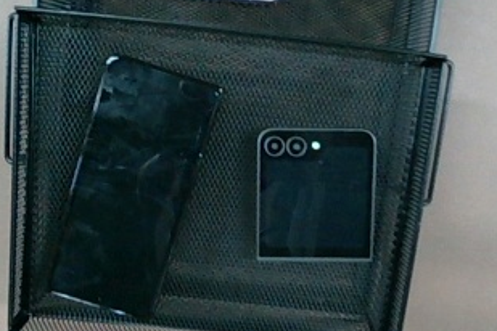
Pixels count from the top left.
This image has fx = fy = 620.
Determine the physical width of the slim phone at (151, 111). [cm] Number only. 7.0
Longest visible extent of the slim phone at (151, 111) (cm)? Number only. 15.9
